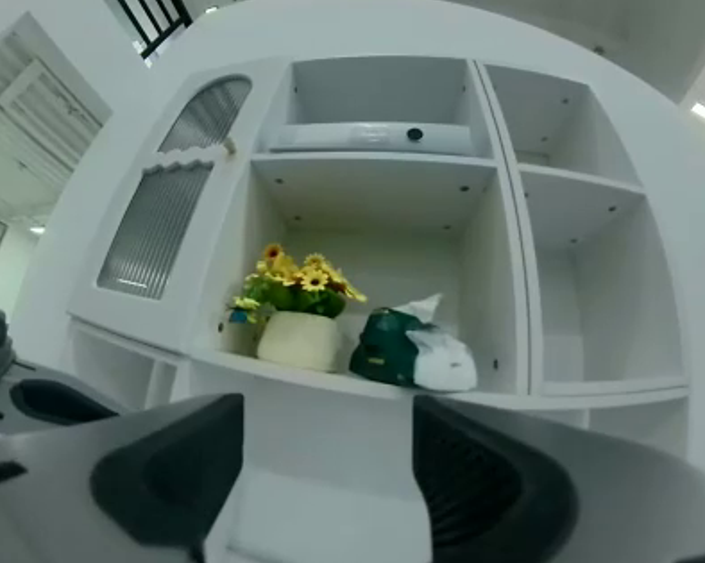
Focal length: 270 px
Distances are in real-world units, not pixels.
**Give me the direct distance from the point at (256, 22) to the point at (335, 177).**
Approx. 160.6 cm

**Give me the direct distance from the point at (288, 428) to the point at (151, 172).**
Approx. 57.9 cm

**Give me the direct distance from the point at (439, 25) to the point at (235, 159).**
Approx. 124.6 cm

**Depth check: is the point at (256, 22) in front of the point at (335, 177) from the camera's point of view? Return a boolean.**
False

